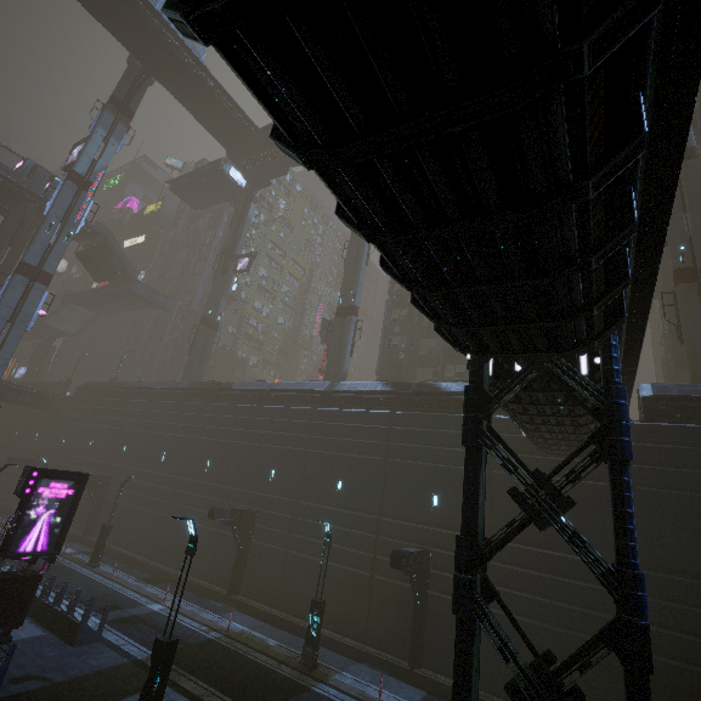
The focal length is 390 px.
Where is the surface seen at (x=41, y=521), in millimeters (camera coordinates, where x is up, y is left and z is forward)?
(-6830, 12356, 16275)

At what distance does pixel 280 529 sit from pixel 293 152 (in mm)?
25637

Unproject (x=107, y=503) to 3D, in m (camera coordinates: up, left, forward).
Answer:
(-13.24, 21.10, 35.08)

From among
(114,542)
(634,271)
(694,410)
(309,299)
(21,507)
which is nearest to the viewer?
(634,271)

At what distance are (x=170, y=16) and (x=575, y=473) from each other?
9.01 meters

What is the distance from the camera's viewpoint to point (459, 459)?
20.9m

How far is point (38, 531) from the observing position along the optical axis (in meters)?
16.2

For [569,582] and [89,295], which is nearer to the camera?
[569,582]

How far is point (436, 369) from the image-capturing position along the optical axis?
36.0 metres

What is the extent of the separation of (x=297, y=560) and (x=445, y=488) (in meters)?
10.1

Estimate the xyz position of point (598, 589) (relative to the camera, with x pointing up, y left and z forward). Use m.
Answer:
(-9.89, -10.31, 16.20)

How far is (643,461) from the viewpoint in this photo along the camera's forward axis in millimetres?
16850

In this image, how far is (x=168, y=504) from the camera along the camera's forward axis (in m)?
31.2

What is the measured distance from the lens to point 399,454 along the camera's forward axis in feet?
74.7

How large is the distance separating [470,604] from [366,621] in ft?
54.7

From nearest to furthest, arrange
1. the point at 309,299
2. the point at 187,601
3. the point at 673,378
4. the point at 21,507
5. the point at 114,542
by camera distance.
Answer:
the point at 21,507 < the point at 187,601 < the point at 673,378 < the point at 114,542 < the point at 309,299

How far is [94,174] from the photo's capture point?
34.1m

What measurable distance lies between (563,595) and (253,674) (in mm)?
13035

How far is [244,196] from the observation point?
48.8 m

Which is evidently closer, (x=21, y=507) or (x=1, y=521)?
(x=21, y=507)

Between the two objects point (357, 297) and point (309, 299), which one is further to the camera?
point (309, 299)

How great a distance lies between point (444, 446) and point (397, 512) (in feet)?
14.6

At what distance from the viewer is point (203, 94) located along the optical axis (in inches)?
1512
